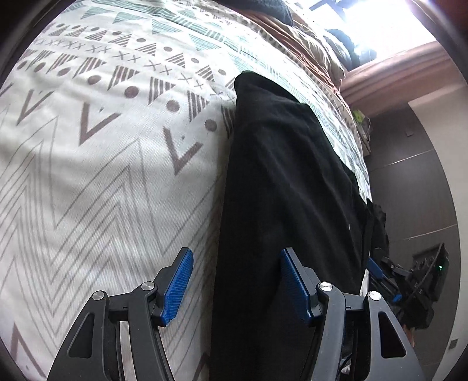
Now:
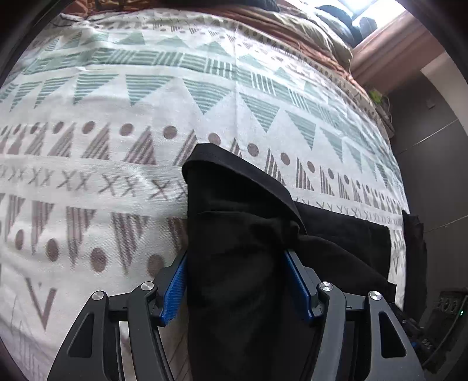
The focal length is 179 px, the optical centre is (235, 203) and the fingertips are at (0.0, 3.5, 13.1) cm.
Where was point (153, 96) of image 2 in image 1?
[210, 52]
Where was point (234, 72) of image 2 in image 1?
[256, 59]
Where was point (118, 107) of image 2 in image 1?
[187, 47]
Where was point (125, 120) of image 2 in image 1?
[193, 56]
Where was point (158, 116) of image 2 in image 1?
[214, 63]
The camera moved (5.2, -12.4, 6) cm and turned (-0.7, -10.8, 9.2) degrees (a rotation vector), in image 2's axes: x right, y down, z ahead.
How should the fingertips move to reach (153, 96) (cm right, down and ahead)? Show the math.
Same point in image 1: (210, 52)
Lens distortion: significant, but it mostly cancels in the depth
Corrected for the turn = (210, 52) rotated by (0.7, 10.8, -9.2) degrees = (220, 55)
Shift in x = 220 - 153 = 67 px
Pixels from centre = 220 - 235 = -15 px
Depth = (focal length * move right - pixels from centre * move ahead) / shift = (179 * 5.2 - (-15) * 6) / 67 = (930.8 - (-90)) / 67 = 1020.8 / 67 = 15.2 cm
Right of the camera ~ -8.8 cm
Down from the camera ~ -11.4 cm
From the fingertips = (right, down, depth) - fingertips = (-8.8, -11.4, 15.2) - (0.0, 3.5, 13.1) = (-8.8, -14.9, 2.1) cm
Is that point where the fingertips would close? no
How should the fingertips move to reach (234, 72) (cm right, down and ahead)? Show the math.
Same point in image 1: (256, 59)
Lens distortion: significant, but it mostly cancels in the depth
Corrected for the turn = (256, 59) rotated by (0.7, 10.8, -9.2) degrees = (267, 47)
Shift in x = 267 - 234 = 33 px
Pixels from centre = 267 - 235 = 32 px
Depth = (focal length * move right - pixels from centre * move ahead) / shift = (179 * 5.2 - 32 * 6) / 33 = (930.8 - 192) / 33 = 738.8 / 33 = 22.4 cm
Right of the camera ~ -0.1 cm
Down from the camera ~ -20.2 cm
From the fingertips = (right, down, depth) - fingertips = (-0.1, -20.2, 22.4) - (0.0, 3.5, 13.1) = (-0.1, -23.7, 9.3) cm
Is that point where the fingertips would close? no
